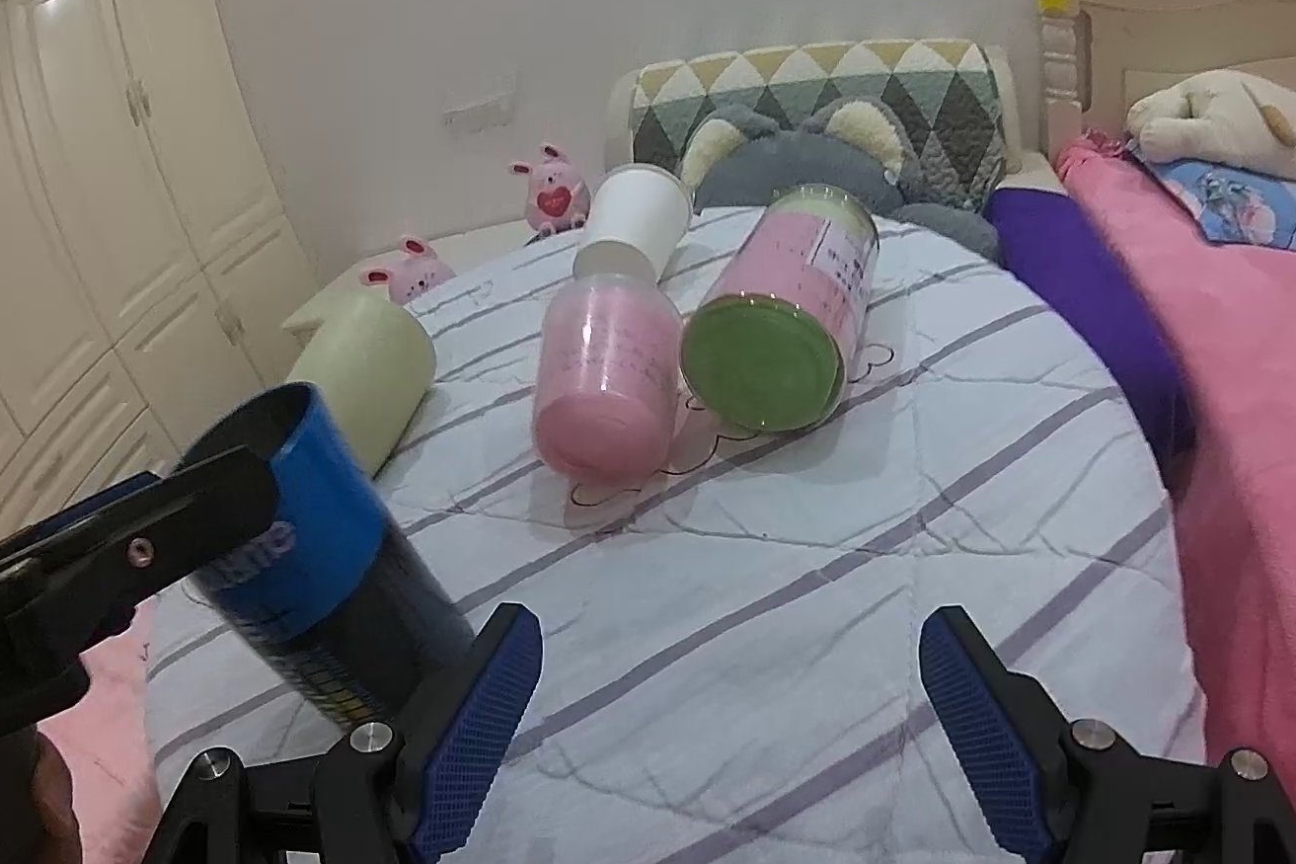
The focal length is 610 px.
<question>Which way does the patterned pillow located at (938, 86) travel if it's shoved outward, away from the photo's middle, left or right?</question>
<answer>right</answer>
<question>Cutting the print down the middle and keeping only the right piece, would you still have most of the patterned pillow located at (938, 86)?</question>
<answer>yes</answer>
